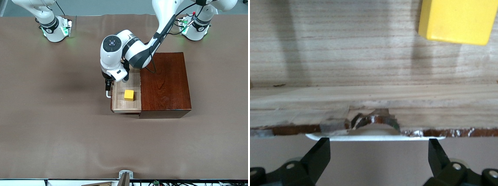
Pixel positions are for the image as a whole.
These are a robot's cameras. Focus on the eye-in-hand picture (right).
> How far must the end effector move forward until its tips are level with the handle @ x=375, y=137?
It's 15 mm.
